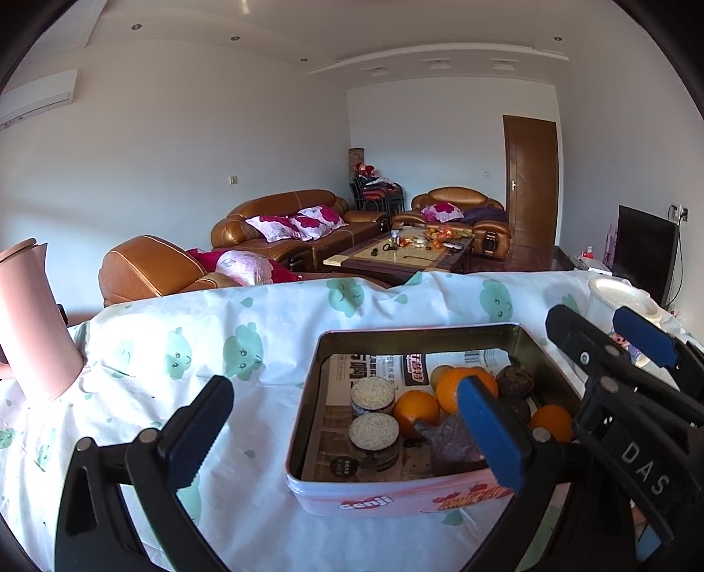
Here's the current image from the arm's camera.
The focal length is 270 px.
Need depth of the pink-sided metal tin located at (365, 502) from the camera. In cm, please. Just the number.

11

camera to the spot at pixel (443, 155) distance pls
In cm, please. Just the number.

357

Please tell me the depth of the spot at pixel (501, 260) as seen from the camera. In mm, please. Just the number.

2889

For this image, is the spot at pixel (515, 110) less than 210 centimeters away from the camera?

No.

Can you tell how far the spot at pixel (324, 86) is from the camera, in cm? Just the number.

328

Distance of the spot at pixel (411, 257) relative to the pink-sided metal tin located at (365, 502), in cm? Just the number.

165

